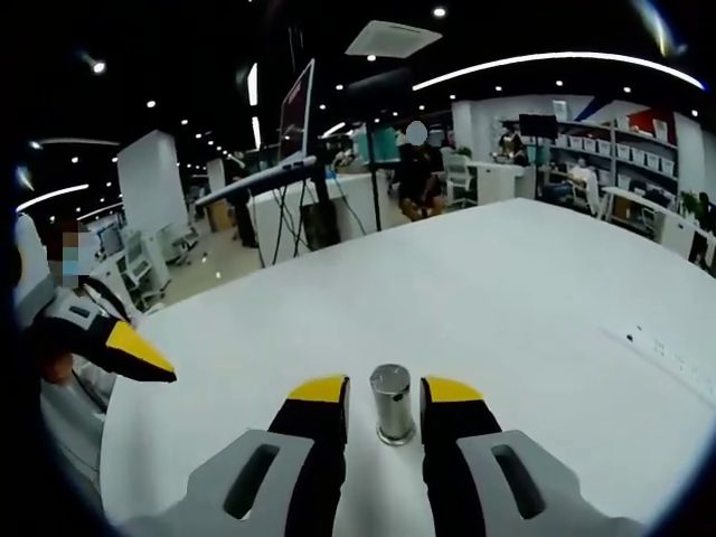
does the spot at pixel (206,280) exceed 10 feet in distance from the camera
no
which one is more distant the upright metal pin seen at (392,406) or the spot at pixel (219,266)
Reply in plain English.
Between the spot at pixel (219,266) and the upright metal pin seen at (392,406), the one that lies farther from the camera is the spot at pixel (219,266).
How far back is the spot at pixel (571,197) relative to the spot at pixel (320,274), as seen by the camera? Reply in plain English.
The depth gap between the spot at pixel (320,274) and the farther spot at pixel (571,197) is 7.4 feet.
